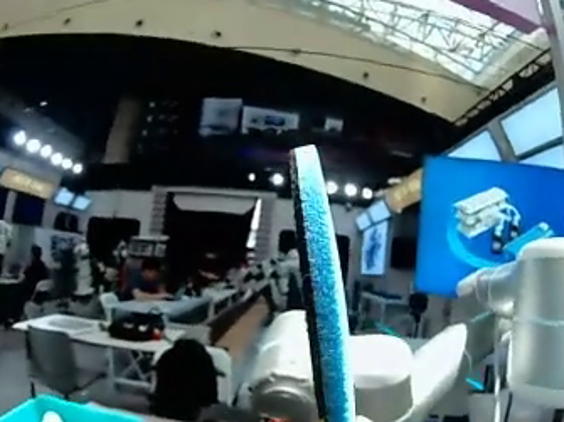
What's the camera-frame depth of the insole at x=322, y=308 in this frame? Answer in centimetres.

roughly 8cm

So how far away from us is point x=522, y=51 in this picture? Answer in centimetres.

roughly 372cm

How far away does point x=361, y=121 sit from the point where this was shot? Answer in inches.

roughly 216in

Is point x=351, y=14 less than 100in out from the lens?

no

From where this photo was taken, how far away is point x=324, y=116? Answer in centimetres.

roughly 547cm

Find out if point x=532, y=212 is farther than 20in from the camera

yes

